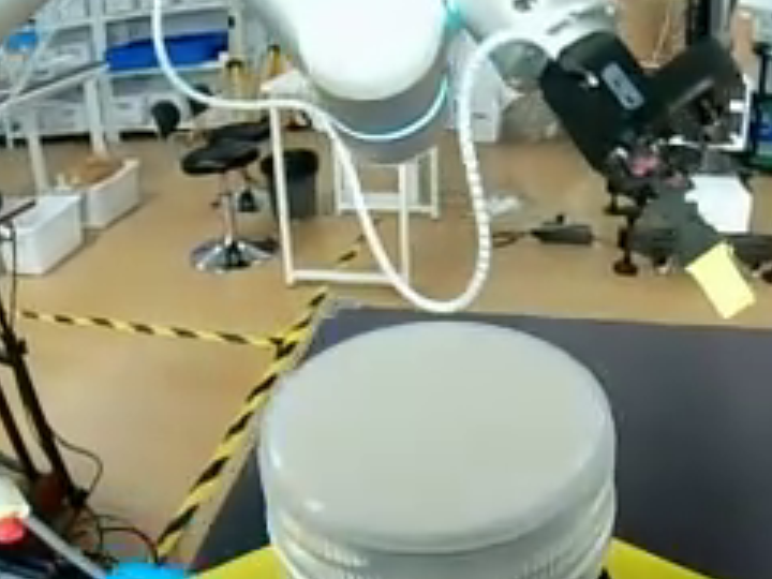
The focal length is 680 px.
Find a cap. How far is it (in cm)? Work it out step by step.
Position in the image: (435, 455)
Endpoints: (265, 492), (612, 492)
Size in pixels = 612 - 265 = 347 px
Physical size ~ 4.0 cm
Distance from the camera = focal length * physical size / size in pixels = 680 * 4.0 / 347 = 7.8 cm
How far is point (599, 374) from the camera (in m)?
0.635
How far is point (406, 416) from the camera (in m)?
0.079
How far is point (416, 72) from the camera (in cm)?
44.7
